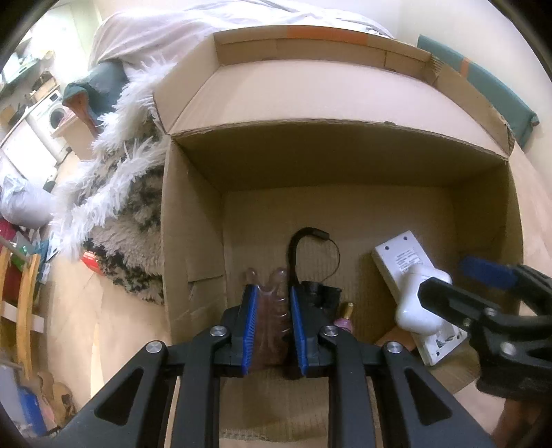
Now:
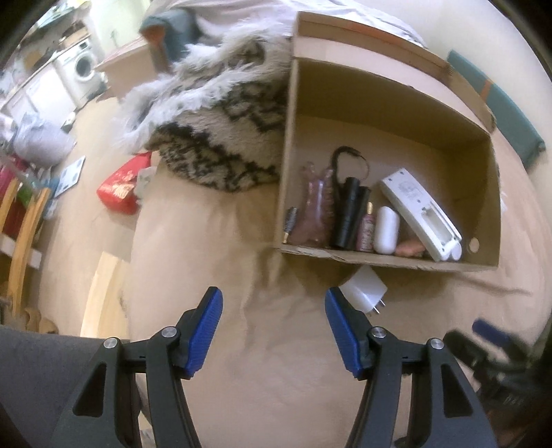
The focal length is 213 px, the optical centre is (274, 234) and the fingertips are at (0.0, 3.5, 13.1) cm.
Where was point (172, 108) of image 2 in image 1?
[85, 220]
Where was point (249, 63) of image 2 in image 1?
[147, 139]
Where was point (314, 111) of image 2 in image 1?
[253, 183]
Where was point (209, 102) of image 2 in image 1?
[114, 211]
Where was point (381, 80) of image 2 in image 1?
[330, 125]
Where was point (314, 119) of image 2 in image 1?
[258, 193]
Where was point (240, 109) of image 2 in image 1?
[144, 219]
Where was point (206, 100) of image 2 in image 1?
[111, 207]
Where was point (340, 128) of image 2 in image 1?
[298, 197]
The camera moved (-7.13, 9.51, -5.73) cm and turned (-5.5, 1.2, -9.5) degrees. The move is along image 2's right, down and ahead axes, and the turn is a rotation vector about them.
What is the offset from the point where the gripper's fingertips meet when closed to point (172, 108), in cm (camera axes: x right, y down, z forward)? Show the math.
In image 1: (85, 220)
Lens distortion: too large to triangulate
Depth ≈ 21.0 cm
Right of the camera ≈ -12.7 cm
Down from the camera ≈ -15.8 cm
From the fingertips = (right, down, depth) − fingertips = (-12.7, -15.8, 21.0) − (0.0, 3.5, 13.1) = (-12.7, -19.3, 7.9) cm
Would closing now pinch that exact spot? no
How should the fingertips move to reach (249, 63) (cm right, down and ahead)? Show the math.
In image 1: (147, 139)
Lens distortion: too large to triangulate
Depth ≈ 20.3 cm
Right of the camera ≈ -3.1 cm
Down from the camera ≈ -21.7 cm
From the fingertips = (right, down, depth) − fingertips = (-3.1, -21.7, 20.3) − (0.0, 3.5, 13.1) = (-3.1, -25.2, 7.2) cm
Would closing now pinch that exact spot? no
